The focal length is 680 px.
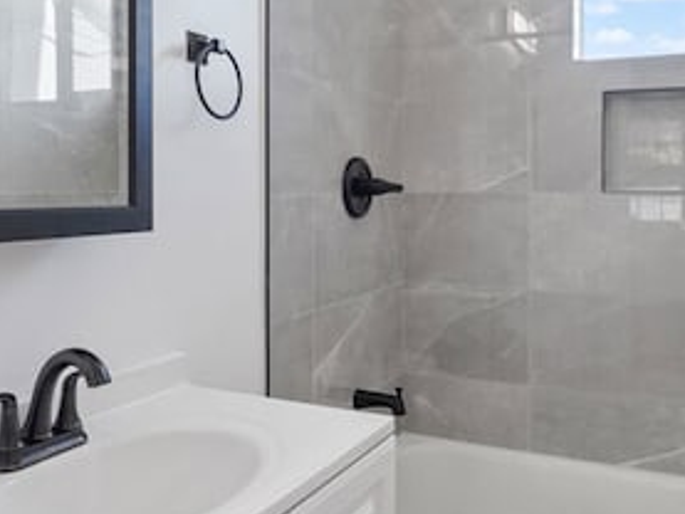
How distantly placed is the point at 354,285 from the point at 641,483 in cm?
109

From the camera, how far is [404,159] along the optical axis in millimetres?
2509

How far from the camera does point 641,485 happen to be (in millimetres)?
2165

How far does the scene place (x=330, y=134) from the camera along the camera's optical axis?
212cm

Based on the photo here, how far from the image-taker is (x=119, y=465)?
4.09ft

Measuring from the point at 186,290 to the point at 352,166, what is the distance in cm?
83

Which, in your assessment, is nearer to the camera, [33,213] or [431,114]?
[33,213]

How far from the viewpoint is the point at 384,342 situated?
2483mm

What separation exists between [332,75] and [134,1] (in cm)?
91

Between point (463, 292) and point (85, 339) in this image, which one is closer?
point (85, 339)

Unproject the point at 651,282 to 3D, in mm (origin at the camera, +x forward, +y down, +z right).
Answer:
(2143, 78, 993)

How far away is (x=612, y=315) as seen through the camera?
2215 mm

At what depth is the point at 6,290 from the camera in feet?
3.84

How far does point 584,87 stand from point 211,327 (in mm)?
1417

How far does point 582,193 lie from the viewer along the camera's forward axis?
221 centimetres

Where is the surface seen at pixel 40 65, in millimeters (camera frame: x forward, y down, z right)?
(1148, -323, -498)

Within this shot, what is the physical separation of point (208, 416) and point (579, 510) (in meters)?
1.44

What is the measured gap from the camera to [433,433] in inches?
101

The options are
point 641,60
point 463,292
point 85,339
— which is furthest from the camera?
point 463,292

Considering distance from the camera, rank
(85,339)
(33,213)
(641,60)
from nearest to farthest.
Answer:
(33,213) < (85,339) < (641,60)

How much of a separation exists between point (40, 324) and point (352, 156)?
1.23 metres

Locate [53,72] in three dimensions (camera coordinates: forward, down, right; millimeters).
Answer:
(1170, -317, -487)

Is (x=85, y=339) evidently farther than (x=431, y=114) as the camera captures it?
No
